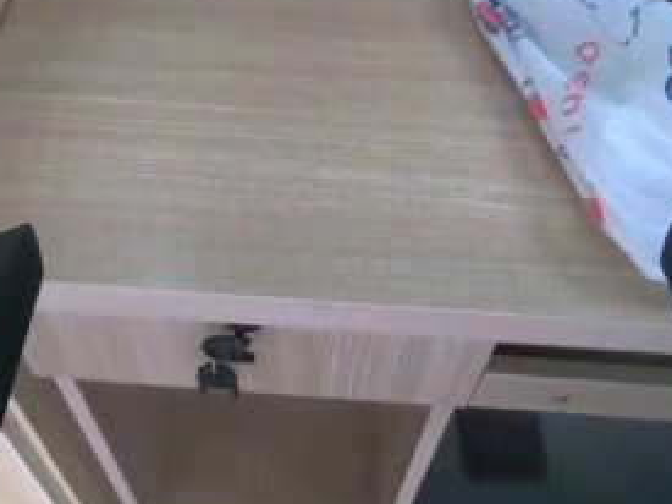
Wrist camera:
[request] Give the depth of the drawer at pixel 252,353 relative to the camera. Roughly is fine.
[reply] Approx. 0.46 meters
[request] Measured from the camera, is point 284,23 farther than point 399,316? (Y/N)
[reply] Y
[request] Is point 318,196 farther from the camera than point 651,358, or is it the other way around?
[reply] Point 651,358
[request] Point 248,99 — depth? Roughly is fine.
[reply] Approx. 0.46 meters
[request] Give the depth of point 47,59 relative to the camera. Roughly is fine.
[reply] Approx. 0.47 meters
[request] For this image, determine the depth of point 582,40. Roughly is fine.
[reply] Approx. 0.42 meters
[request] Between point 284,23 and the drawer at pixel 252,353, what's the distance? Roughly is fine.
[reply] Approx. 0.21 meters
